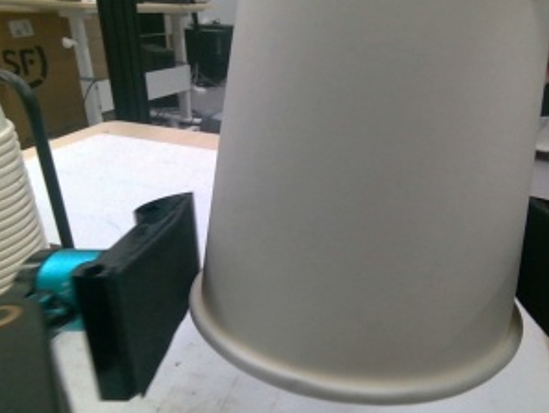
The z-distance from the camera to pixel <121, 289> is 6.8 centimeters.
The z-distance from the camera to pixel <135, 86> is 133.1 centimeters.
The z-distance from the camera to pixel <202, 63> is 360.9 centimeters.
The z-distance from the camera to pixel <139, 284> is 7.4 centimeters.
The z-distance from the camera to pixel <73, 375> is 21.1 centimeters.
The z-distance from the camera to pixel <237, 312> is 8.1 centimeters.
